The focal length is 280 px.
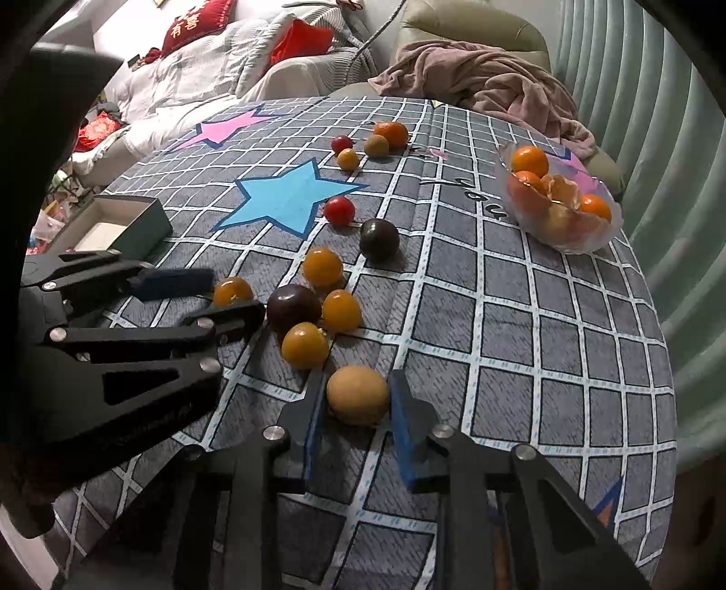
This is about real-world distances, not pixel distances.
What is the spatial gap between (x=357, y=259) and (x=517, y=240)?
12.7cm

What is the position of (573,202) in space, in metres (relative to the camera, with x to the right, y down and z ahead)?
(0.162, -0.081, 0.149)

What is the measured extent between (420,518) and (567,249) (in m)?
0.205

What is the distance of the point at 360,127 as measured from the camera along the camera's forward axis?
1.055 ft

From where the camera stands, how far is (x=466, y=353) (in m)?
0.136

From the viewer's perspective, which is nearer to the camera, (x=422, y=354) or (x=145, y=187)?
(x=422, y=354)

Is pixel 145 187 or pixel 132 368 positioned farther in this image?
pixel 145 187

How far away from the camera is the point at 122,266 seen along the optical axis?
0.357 ft

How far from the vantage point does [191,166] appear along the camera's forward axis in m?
0.290

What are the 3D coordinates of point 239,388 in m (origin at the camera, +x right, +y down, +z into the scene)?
(-0.058, 0.039, 0.128)

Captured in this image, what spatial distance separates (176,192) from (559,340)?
380 millimetres

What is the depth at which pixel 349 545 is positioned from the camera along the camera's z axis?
0.280 ft

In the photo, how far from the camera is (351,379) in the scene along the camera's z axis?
107mm

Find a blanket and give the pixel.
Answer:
[490, 86]

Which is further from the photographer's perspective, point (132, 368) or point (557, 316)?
point (557, 316)

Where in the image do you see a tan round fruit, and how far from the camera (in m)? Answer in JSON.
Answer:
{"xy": [358, 394], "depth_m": 0.105}

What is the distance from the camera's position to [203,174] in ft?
0.882

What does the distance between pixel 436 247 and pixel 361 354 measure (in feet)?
0.299

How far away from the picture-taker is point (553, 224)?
0.160 meters

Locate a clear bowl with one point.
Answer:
(598, 236)
